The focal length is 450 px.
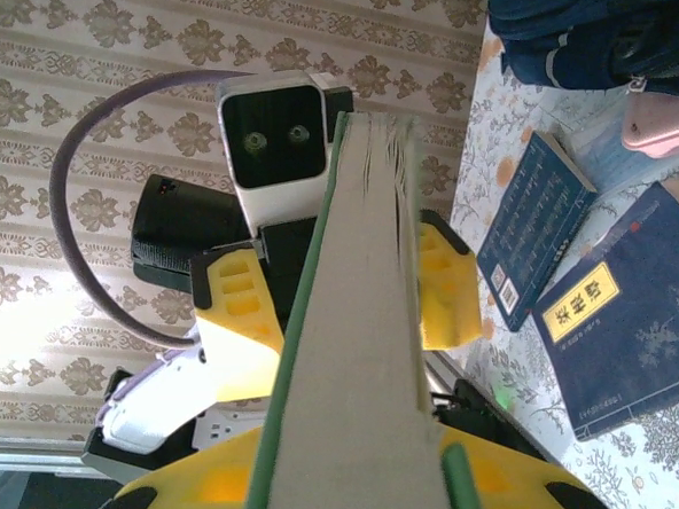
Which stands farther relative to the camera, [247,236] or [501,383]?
[501,383]

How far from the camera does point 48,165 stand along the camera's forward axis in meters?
0.691

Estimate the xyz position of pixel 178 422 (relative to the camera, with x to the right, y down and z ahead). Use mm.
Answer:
(-145, 151, 399)

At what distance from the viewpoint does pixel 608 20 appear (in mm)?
329

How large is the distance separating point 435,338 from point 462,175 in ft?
1.941

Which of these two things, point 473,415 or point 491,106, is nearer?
point 473,415

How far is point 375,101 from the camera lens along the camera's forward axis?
753 millimetres

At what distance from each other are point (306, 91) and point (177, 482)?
152mm

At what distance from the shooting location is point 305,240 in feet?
0.667

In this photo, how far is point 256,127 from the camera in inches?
7.18

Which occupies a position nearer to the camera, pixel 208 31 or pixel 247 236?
pixel 247 236

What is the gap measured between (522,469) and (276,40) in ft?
2.488

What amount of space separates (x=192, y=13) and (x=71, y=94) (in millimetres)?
221

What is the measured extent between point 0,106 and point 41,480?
26.30 inches

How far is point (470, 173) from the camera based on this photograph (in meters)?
0.673

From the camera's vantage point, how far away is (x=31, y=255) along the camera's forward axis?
70.6 cm

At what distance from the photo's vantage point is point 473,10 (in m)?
0.752

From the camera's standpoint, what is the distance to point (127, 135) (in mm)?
702

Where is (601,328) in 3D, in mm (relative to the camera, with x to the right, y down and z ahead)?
(215, 61, 361)

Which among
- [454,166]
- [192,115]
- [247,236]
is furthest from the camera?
[454,166]

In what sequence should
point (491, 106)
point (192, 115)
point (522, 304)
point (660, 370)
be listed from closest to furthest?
point (660, 370) → point (522, 304) → point (491, 106) → point (192, 115)

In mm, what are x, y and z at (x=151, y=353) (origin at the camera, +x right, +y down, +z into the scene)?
(-320, 169, 761)
